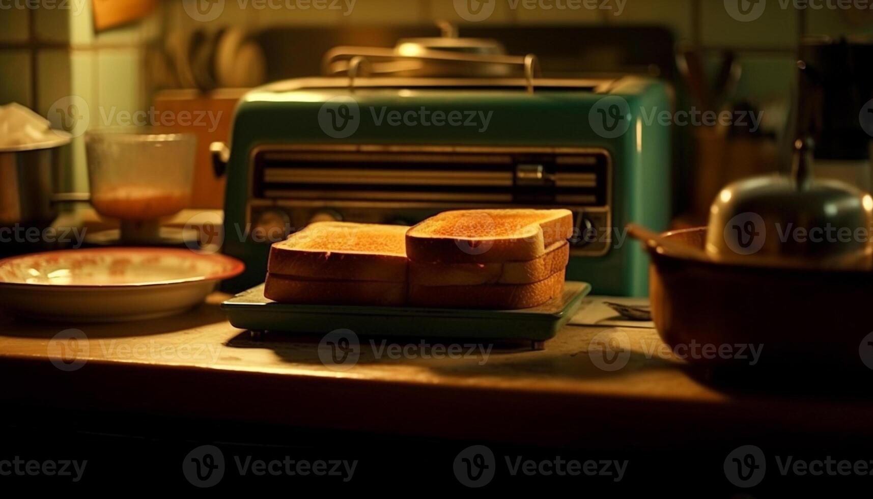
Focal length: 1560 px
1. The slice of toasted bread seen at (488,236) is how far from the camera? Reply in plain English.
From the viewpoint of this photo, the slice of toasted bread seen at (488,236) is 110.4 cm away.
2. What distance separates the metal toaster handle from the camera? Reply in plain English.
From where the picture was taken, the metal toaster handle is about 145.4 cm away.
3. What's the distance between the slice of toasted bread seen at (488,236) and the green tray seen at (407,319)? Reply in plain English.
Measured point to point, the slice of toasted bread seen at (488,236) and the green tray seen at (407,319) are 8.2 cm apart.
